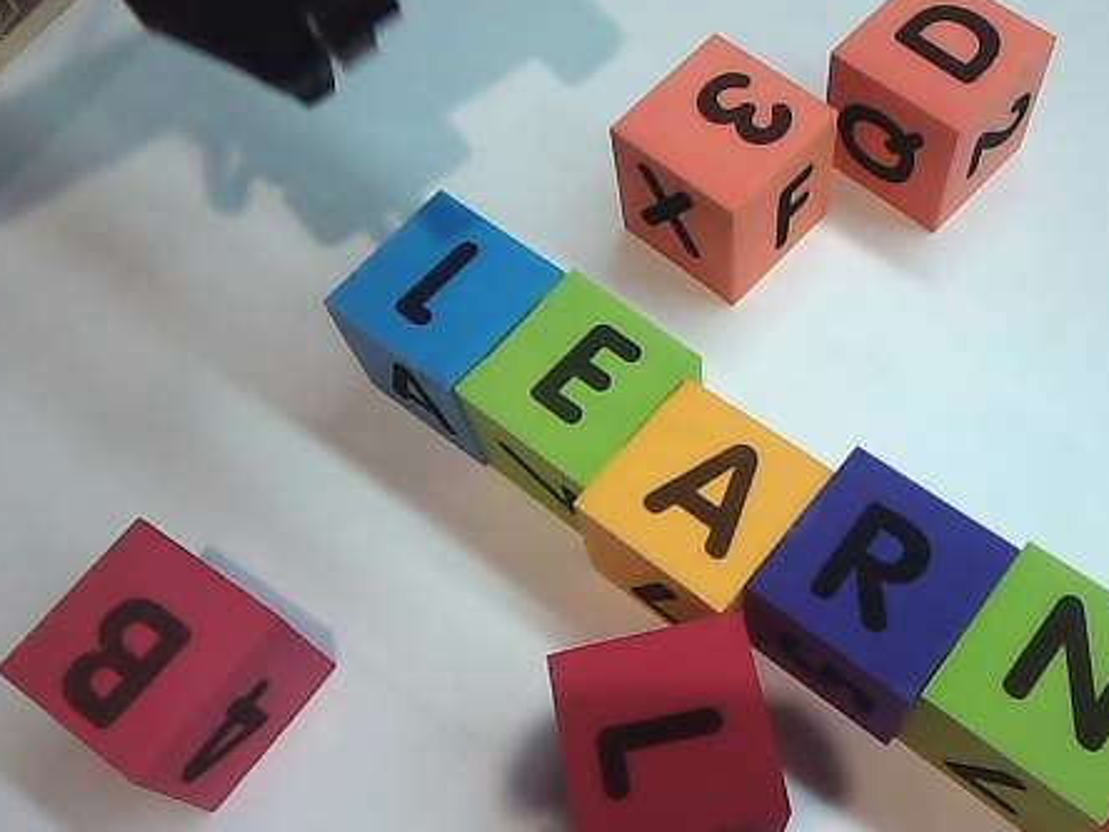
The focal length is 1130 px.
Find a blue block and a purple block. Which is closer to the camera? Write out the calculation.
Blue block: pixel (448, 286), depth ≈ 33.0 cm
Purple block: pixel (870, 590), depth ≈ 28.5 cm
Compare the depths: 28.5 < 33.0
Answer: purple block
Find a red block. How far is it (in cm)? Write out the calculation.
Location: (158, 660)
Edge pixels: (71, 587), (265, 748)
Size in pixels = √((265 - 71)² + (748 - 587)²) = 252 px
Real size ≈ 6.7 cm
Depth = focal length × real size / size in pixels = 1130 × 6.7 / 252 = 30.0 cm
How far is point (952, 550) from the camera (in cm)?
28.8
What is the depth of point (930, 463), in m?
0.35
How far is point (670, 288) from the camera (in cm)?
38.6
